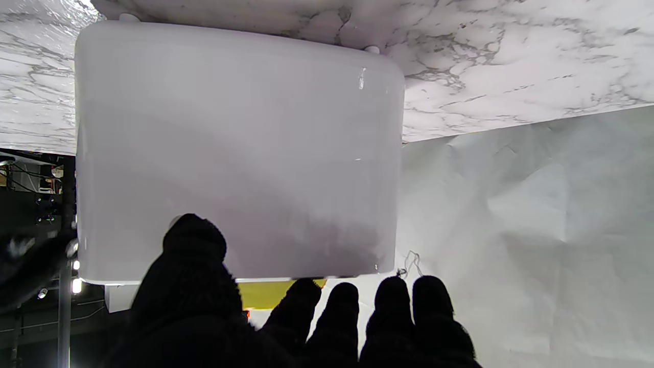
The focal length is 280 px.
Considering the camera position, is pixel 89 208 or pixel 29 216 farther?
pixel 29 216

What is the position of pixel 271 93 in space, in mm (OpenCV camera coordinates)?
(-28, -56, 154)

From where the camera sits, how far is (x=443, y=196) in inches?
29.27

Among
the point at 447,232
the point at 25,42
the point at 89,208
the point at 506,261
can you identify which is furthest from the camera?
the point at 447,232

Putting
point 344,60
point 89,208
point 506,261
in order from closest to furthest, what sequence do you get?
point 89,208
point 344,60
point 506,261

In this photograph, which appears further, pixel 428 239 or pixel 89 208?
pixel 428 239

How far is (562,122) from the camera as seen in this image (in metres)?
0.601

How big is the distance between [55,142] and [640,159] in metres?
1.140

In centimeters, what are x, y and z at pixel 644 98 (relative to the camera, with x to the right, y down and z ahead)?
(33.2, -10.0, 27.9)

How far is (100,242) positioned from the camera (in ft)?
0.456

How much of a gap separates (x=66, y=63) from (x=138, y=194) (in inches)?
7.65

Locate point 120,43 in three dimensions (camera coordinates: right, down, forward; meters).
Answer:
(-0.101, -0.077, 0.140)

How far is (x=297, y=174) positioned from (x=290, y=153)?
1.2 centimetres

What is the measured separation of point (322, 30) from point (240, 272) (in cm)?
16.3

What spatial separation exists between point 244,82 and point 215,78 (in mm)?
15

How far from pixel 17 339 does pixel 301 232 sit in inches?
279.89

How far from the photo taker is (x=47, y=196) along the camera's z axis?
1.082 meters

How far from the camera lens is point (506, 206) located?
670mm

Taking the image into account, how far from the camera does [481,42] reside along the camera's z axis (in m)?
0.198

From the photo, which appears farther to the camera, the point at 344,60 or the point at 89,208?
the point at 344,60

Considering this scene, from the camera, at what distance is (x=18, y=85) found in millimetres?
288

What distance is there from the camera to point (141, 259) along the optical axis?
141 millimetres

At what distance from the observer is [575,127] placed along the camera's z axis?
0.581m
